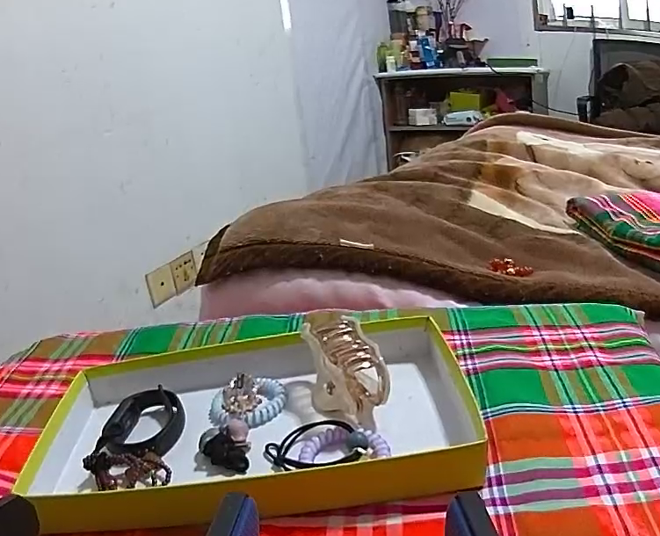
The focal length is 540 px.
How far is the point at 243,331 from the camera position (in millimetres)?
475

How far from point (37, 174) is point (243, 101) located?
0.751m

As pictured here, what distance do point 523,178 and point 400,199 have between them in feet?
0.972

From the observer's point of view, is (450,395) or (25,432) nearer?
(450,395)

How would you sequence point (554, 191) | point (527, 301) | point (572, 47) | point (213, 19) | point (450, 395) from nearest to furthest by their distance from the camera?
1. point (450, 395)
2. point (527, 301)
3. point (554, 191)
4. point (213, 19)
5. point (572, 47)

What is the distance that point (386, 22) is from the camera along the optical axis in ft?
8.093

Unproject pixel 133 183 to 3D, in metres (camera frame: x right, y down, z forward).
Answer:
(-0.483, -0.224, 1.274)

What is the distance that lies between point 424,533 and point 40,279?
106.1cm

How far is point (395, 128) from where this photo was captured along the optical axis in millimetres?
2487

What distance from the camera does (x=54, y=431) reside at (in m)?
0.331

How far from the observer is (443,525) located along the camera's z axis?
0.245 meters

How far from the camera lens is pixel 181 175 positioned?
4.661ft

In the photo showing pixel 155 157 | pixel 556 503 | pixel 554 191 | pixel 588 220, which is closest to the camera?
pixel 556 503

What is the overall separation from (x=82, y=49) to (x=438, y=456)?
3.992 ft

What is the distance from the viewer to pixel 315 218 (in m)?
0.688

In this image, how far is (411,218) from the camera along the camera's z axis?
0.692 m

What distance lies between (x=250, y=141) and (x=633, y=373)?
58.52 inches

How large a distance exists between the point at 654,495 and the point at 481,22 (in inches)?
105.87

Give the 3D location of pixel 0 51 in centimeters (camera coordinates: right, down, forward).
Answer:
(-67.3, -48.5, 91.2)

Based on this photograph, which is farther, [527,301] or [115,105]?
[115,105]

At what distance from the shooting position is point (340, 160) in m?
2.165

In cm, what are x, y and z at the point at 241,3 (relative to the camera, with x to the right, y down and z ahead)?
(-28.0, -85.3, 156.7)

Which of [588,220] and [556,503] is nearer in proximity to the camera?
[556,503]
